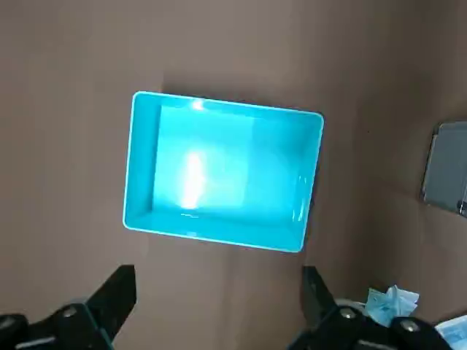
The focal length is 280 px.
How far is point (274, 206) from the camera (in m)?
0.583
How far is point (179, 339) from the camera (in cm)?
62.9
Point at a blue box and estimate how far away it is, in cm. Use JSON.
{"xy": [222, 170], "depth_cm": 57.6}
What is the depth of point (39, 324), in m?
0.100
